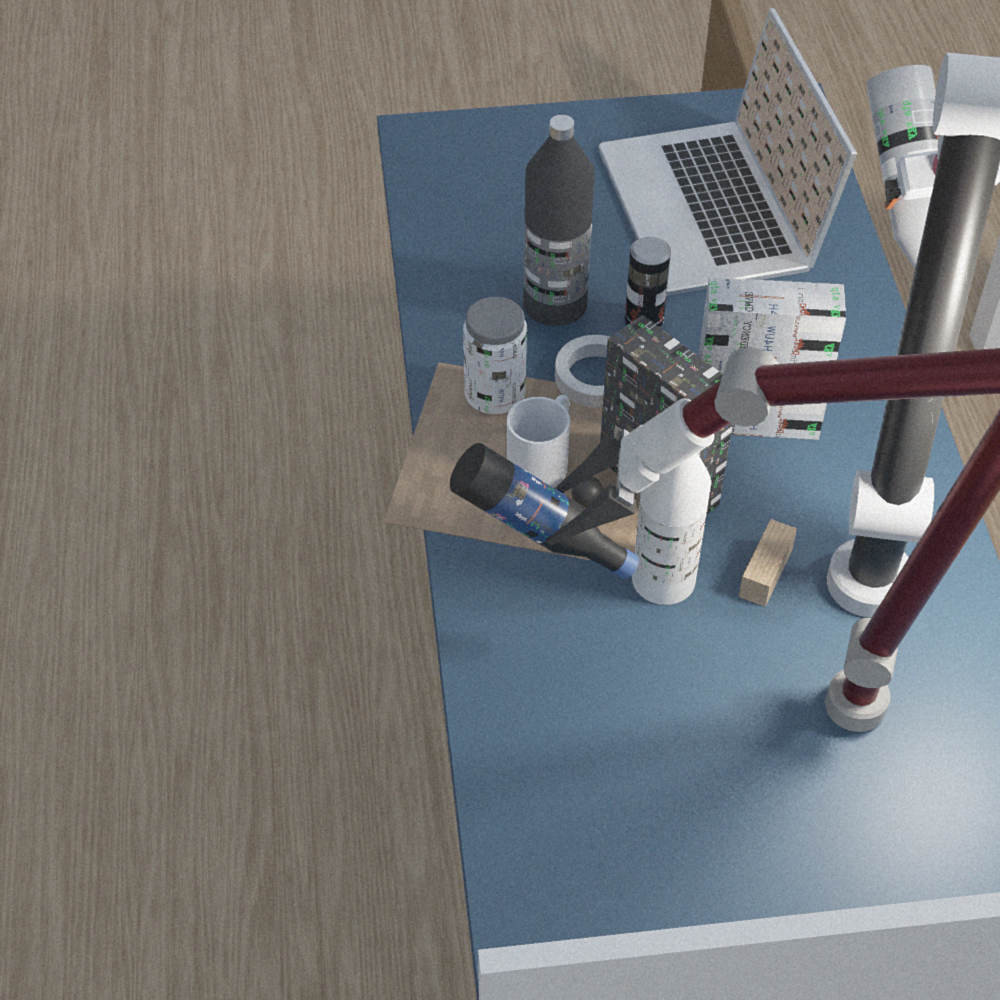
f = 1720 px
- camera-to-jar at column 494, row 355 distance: 2.14 meters
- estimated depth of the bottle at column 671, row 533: 1.94 meters
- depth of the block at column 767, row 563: 2.03 meters
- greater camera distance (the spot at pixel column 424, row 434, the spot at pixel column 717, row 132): the spot at pixel column 717, row 132
